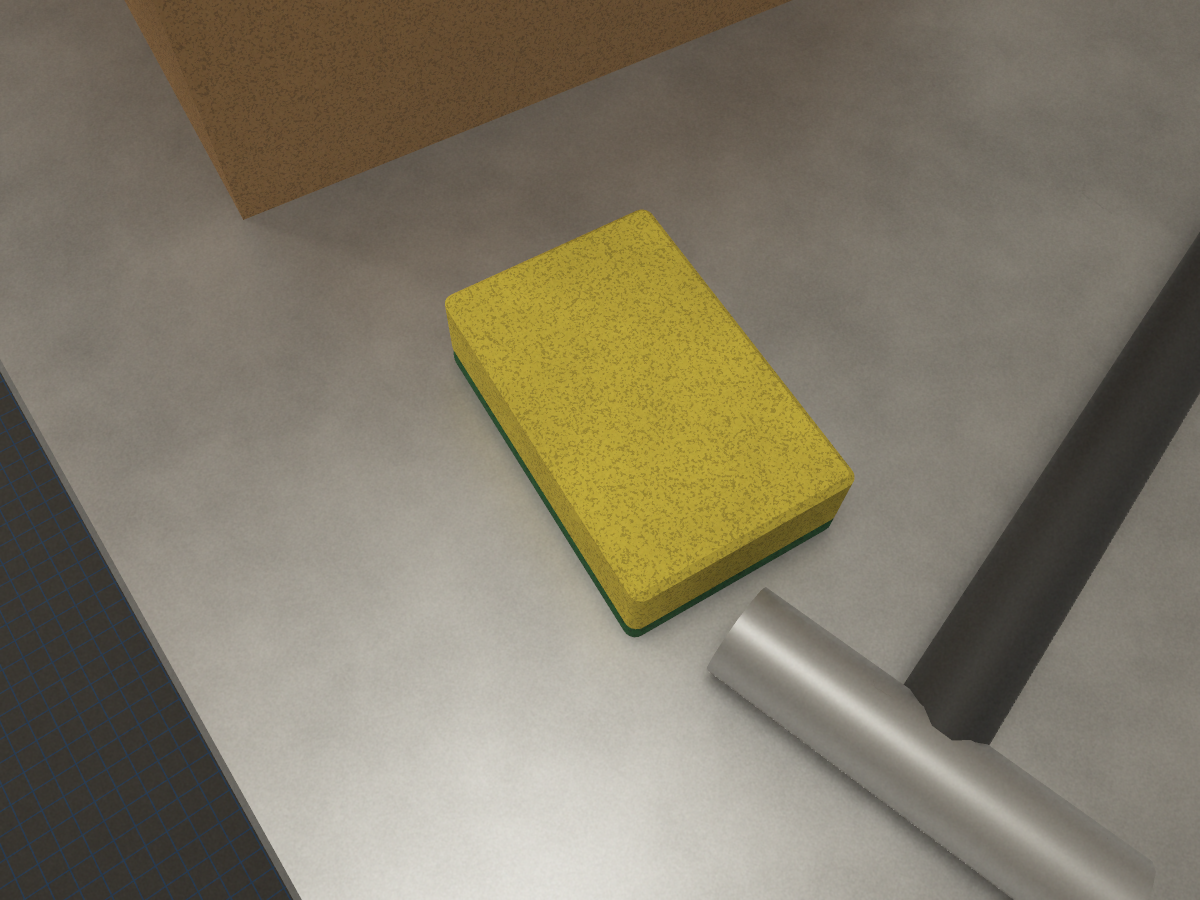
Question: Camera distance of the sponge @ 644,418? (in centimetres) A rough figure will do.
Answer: Roughly 29 cm

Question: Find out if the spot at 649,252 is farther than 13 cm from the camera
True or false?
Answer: True

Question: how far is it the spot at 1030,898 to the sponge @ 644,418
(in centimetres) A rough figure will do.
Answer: Roughly 15 cm

